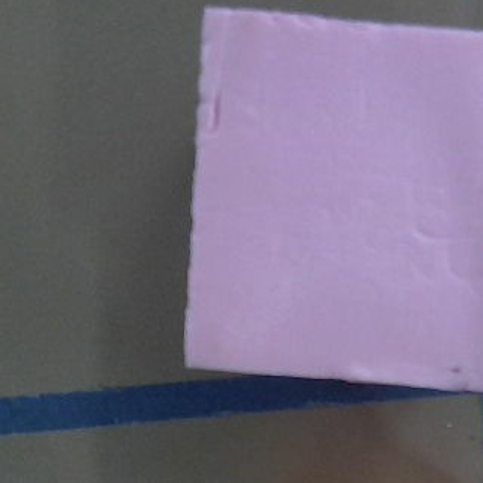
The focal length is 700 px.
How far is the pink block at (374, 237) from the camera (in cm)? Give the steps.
Actual span ≈ 5.8 cm
Edges: (362, 380), (392, 27)
Span in pixels = √((392 − 362)² + (380 − 27)²) = 354 px
Depth = focal length × actual span / span in pixels = 700 × 5.8 / 354 = 11.5 cm
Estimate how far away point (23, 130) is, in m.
0.169
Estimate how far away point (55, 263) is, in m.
0.172
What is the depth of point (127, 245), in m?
0.173
